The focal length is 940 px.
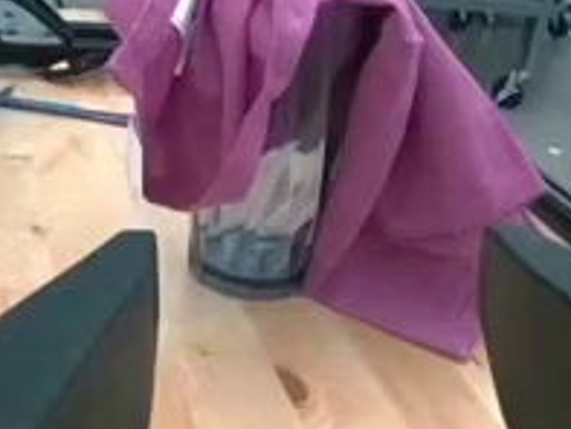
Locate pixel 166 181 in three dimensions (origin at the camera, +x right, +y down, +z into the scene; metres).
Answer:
(-0.054, -0.015, 0.416)

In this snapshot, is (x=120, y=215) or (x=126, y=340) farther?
(x=120, y=215)

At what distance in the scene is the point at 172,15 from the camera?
1.243ft

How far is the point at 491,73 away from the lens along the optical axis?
361.5cm

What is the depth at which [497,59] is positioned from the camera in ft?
12.290

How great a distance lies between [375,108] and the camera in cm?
42.9

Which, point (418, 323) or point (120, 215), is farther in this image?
point (120, 215)

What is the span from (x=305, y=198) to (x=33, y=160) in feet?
0.696

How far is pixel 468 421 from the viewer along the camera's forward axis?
0.418 meters

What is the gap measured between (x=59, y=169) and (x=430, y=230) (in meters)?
0.238

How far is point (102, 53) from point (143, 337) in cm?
68.8

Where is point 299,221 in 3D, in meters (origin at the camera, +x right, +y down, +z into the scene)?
(0.006, 0.002, 0.458)

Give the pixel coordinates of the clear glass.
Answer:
[256,213]

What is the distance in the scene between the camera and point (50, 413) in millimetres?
65

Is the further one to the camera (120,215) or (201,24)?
(120,215)

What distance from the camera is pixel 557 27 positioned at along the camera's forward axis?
4.337 m

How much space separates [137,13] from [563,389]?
352 mm

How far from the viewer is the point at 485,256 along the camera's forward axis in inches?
4.26
